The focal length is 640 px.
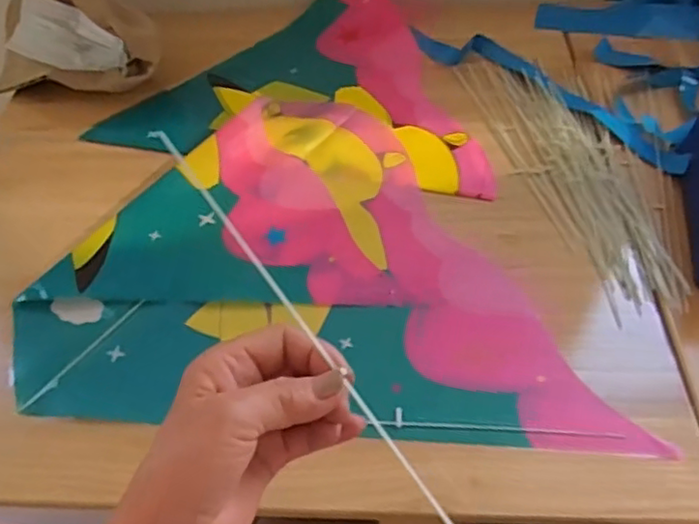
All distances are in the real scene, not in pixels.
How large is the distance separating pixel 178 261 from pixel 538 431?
1.280 feet

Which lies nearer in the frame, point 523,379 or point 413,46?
point 523,379

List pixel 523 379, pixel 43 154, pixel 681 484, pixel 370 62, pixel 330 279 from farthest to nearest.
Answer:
pixel 370 62
pixel 43 154
pixel 330 279
pixel 523 379
pixel 681 484

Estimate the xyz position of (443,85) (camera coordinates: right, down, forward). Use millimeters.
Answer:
(124, -235, 863)

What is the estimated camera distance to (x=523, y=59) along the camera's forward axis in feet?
2.833

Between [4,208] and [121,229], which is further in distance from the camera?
[4,208]

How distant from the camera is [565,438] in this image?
53.5cm

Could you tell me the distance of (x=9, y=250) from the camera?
0.765 meters

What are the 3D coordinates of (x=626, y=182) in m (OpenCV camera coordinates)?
(0.303, -0.088, 0.721)

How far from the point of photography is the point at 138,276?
0.651m

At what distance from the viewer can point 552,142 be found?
2.495 ft

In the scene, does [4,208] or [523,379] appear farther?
[4,208]

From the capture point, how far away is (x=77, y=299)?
0.637m

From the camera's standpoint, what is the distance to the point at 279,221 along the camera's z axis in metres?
0.702

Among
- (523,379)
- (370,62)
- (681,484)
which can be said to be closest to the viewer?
(681,484)

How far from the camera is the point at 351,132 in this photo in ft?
2.580

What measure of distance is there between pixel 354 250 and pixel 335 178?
111 millimetres

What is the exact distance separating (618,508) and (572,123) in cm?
45.0

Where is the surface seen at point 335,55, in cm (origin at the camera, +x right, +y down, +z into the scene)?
(-2.0, -29.2, 90.9)

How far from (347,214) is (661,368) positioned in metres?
0.341

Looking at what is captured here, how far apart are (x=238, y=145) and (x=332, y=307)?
260 millimetres

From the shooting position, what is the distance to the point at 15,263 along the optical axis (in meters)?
0.771

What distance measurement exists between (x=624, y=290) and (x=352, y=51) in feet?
1.646
